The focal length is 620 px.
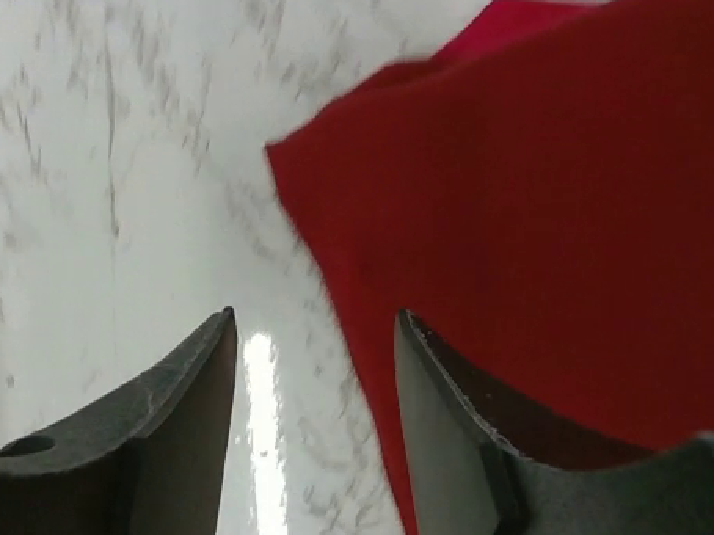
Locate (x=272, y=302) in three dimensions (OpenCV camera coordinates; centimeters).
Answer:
(-3.4, 1.4, 24.2)

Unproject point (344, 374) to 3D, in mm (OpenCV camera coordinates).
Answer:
(-5, 41, 238)

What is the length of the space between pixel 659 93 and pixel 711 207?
1.55 inches

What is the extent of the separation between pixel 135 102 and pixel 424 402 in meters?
0.20

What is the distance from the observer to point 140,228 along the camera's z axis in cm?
25.1

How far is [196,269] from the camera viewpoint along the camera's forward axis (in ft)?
0.81

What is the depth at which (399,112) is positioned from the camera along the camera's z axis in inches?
8.26

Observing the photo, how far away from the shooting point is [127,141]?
0.25 meters

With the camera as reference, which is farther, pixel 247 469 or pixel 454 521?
pixel 247 469

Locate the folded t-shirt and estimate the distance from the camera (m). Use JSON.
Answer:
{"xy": [608, 181], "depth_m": 0.202}

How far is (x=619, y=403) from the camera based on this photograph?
0.682 feet

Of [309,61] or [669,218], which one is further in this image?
[309,61]

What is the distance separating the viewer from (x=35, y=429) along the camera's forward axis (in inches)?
10.21

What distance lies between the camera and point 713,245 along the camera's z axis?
0.20 metres

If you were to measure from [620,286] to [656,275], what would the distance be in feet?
0.04

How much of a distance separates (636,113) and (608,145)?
1.3cm

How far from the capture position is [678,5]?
19.0cm

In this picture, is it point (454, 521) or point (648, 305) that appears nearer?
point (454, 521)
